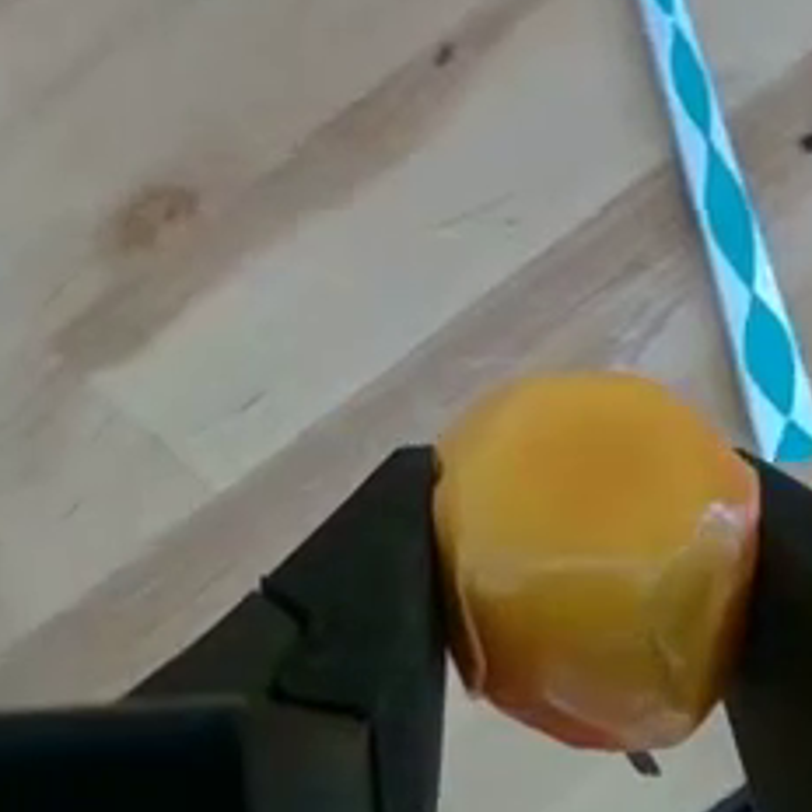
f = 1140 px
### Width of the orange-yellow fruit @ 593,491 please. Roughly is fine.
1 inch

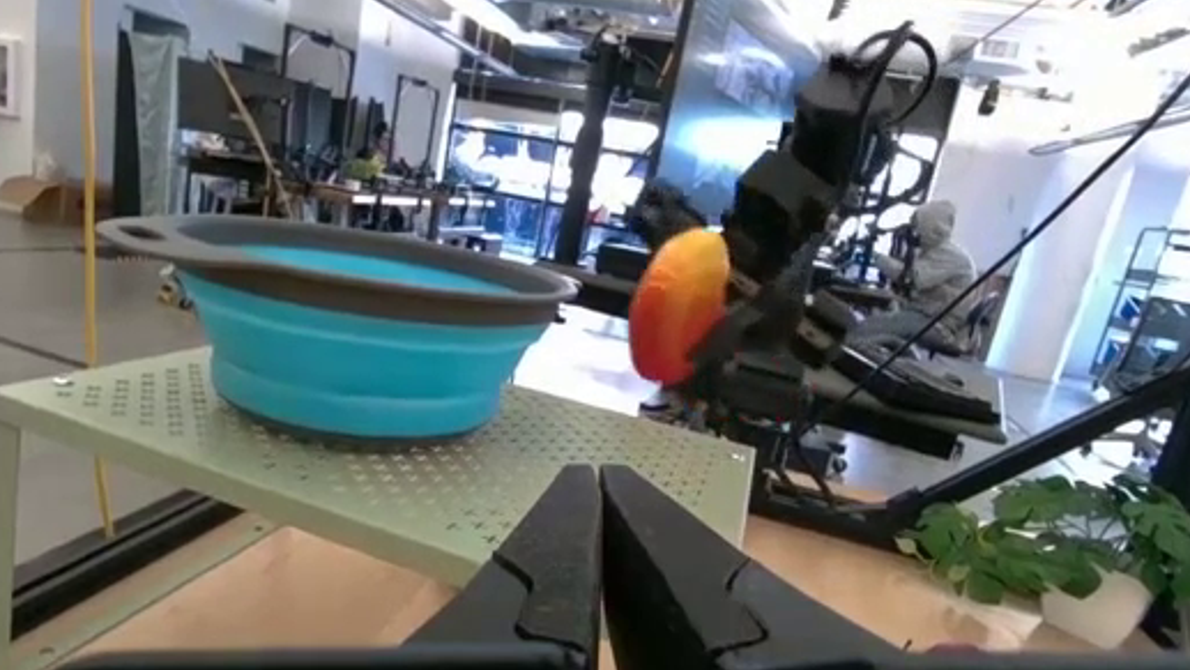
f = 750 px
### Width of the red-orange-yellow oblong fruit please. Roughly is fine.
2 inches

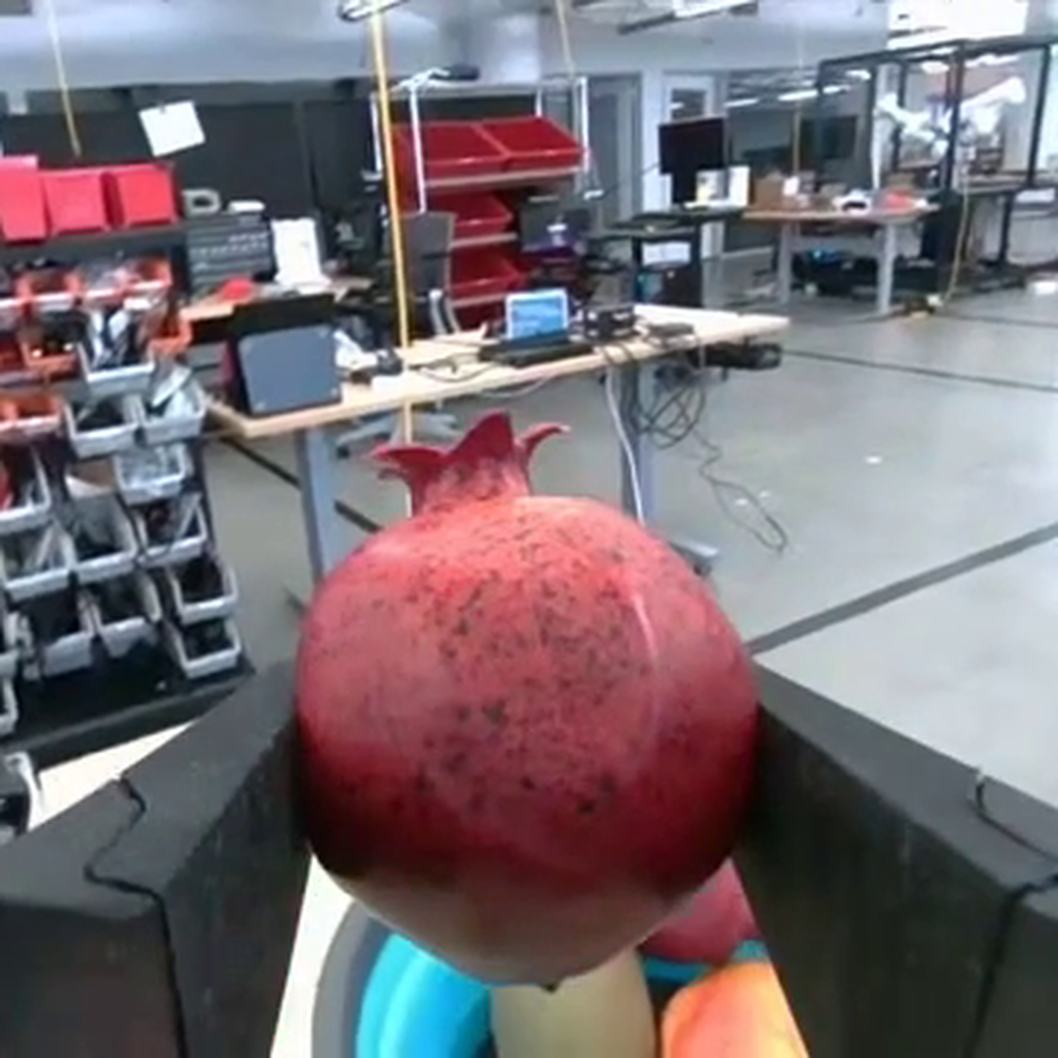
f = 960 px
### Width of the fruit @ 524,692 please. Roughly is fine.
2 inches

